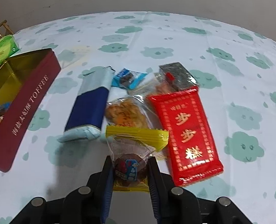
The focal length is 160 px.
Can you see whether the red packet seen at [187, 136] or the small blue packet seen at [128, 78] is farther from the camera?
small blue packet
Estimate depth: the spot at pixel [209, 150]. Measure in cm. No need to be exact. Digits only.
15
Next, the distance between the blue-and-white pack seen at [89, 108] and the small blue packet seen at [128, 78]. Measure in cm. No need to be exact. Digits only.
7
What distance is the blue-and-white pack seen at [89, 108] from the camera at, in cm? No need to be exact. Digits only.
18
